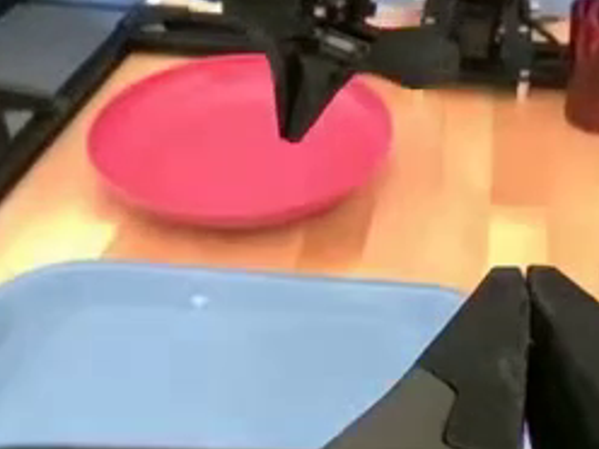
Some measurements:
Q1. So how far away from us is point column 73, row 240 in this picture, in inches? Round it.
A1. 24

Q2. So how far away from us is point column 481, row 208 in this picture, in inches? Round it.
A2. 24

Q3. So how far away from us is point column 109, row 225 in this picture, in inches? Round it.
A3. 25

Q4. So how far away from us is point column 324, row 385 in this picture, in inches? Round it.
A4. 19

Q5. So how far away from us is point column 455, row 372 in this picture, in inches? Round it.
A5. 3

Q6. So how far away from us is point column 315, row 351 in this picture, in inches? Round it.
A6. 20

